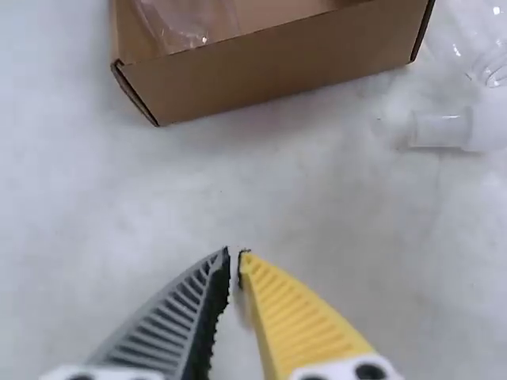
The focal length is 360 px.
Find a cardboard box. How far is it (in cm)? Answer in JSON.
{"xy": [293, 47], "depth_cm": 17.8}
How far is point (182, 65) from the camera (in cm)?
17.7
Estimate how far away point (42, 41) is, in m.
0.268
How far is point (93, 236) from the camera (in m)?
0.195
